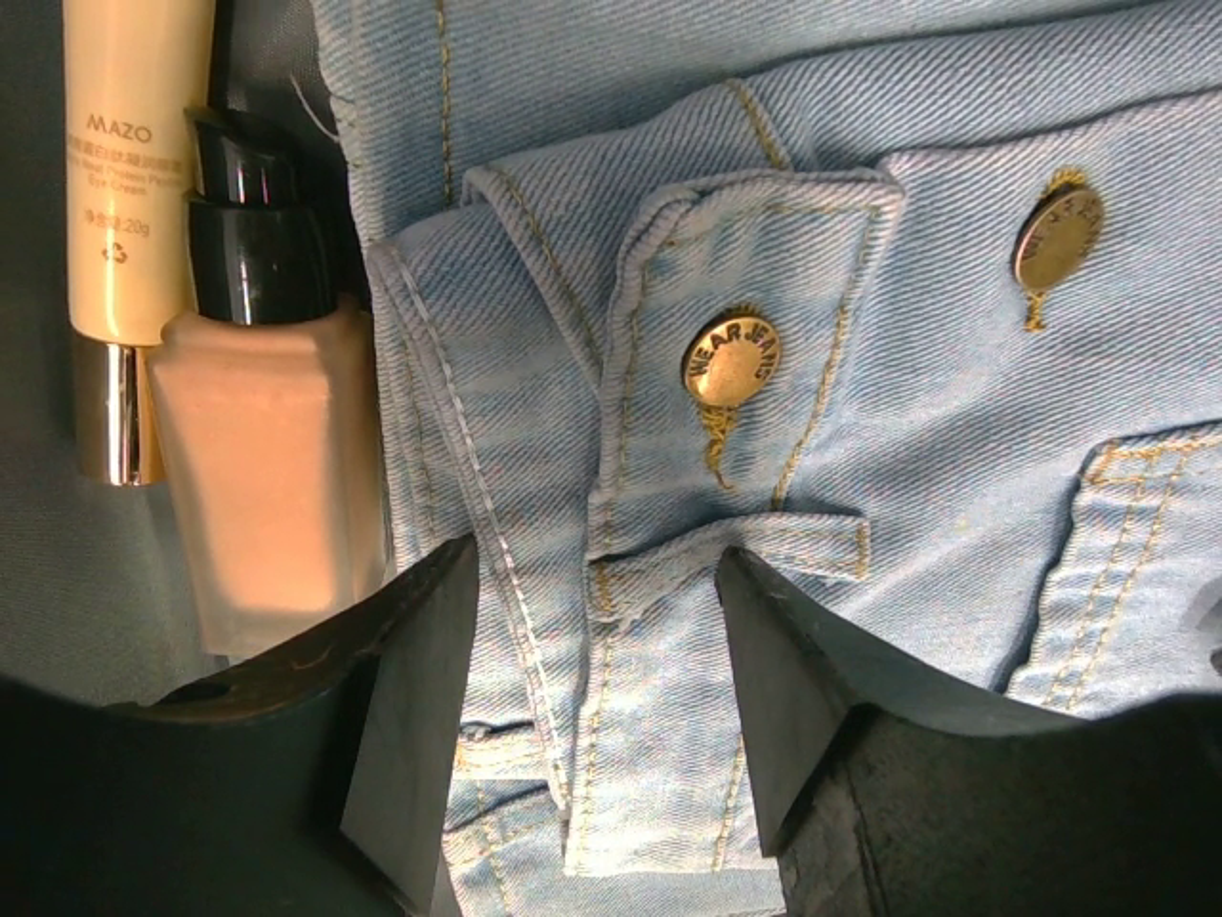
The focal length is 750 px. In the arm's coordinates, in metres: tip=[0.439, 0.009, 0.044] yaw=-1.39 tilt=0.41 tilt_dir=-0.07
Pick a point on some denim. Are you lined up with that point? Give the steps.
Denim: pixel (990, 491)
Spot straight below the gripper: (604, 562)
Offset right in the picture ≈ 0.076 m
Offset up in the picture ≈ 0.015 m
Picture right, in the arm's axes = (cos(yaw), sin(yaw)) = (cos(-1.39), sin(-1.39)) = (0.180, -0.984)
Picture up, in the arm's axes = (-sin(yaw), cos(yaw)) = (0.984, 0.180)
Move = offset right · picture right + offset up · picture up = 0.076 · (0.180, -0.984) + 0.015 · (0.984, 0.180) = (0.028, -0.072) m
Target = tip + move = (0.439, 0.009) + (0.028, -0.072) = (0.467, -0.063) m
Length of the move = √(0.028² + (-0.072)²) = 0.077 m
Lined up (within 0.02 m)? 0.077 ≥ 0.02, so no
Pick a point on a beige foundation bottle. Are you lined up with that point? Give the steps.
Beige foundation bottle: pixel (264, 402)
Spot straight below the gripper: (604, 562)
Offset right in the picture ≈ -0.060 m
Offset up in the picture ≈ 0.035 m
Picture right, in the arm's axes = (cos(yaw), sin(yaw)) = (cos(-1.39), sin(-1.39)) = (0.180, -0.984)
Picture up, in the arm's axes = (-sin(yaw), cos(yaw)) = (0.984, 0.180)
Move = offset right · picture right + offset up · picture up = -0.060 · (0.180, -0.984) + 0.035 · (0.984, 0.180) = (0.024, 0.065) m
Target = tip + move = (0.439, 0.009) + (0.024, 0.065) = (0.463, 0.074) m
Length of the move = √(0.024² + 0.065²) = 0.069 m
Lined up (within 0.02 m)? 0.069 ≥ 0.02, so no
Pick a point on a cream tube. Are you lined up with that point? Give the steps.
Cream tube: pixel (138, 56)
Spot straight below the gripper: (604, 562)
Offset right in the picture ≈ -0.071 m
Offset up in the picture ≈ 0.089 m
Picture right, in the arm's axes = (cos(yaw), sin(yaw)) = (cos(-1.39), sin(-1.39)) = (0.180, -0.984)
Picture up, in the arm's axes = (-sin(yaw), cos(yaw)) = (0.984, 0.180)
Move = offset right · picture right + offset up · picture up = -0.071 · (0.180, -0.984) + 0.089 · (0.984, 0.180) = (0.075, 0.086) m
Target = tip + move = (0.439, 0.009) + (0.075, 0.086) = (0.514, 0.095) m
Length of the move = √(0.075² + 0.086²) = 0.114 m
Lined up (within 0.02 m)? 0.114 ≥ 0.02, so no
